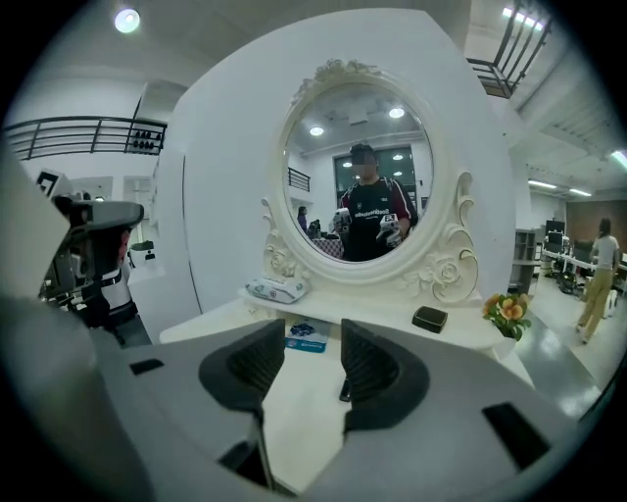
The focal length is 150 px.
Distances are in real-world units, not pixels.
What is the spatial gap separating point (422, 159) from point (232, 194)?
740mm

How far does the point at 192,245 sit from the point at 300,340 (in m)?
1.29

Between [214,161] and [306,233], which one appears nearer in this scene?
[306,233]

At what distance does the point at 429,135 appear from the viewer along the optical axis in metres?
0.25

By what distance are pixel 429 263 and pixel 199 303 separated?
72.94 inches

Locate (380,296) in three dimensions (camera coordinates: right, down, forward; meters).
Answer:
(0.185, 0.127, 0.370)

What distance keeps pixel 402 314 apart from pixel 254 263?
1.877ft

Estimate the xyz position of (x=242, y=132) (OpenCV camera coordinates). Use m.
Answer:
(-0.318, -0.534, 0.535)

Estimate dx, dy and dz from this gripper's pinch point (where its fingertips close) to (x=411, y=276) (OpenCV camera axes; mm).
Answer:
(253, 12, 215)

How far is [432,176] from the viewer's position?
277 mm

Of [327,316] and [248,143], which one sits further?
[248,143]

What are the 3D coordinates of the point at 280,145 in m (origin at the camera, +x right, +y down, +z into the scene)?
(-0.109, -0.362, 0.447)

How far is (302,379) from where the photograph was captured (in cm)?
24.7

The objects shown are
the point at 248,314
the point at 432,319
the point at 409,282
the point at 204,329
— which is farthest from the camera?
the point at 248,314

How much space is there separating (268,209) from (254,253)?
211 mm

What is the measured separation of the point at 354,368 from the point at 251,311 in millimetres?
455

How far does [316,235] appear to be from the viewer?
484 millimetres

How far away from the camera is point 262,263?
1.951 feet

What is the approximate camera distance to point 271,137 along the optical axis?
451 mm

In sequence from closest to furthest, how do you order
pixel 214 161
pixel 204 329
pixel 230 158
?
pixel 204 329 → pixel 230 158 → pixel 214 161

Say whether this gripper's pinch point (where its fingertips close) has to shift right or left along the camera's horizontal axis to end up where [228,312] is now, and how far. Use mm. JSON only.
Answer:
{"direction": "left", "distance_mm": 316}

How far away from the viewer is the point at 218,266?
2.750 ft

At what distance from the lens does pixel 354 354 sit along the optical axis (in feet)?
0.28

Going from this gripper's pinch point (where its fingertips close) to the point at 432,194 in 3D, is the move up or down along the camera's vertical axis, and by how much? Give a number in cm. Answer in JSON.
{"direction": "up", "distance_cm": 18.2}

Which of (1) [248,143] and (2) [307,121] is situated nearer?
(2) [307,121]

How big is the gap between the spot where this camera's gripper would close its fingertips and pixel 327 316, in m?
0.26

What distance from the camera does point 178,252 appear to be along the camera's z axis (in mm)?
1125
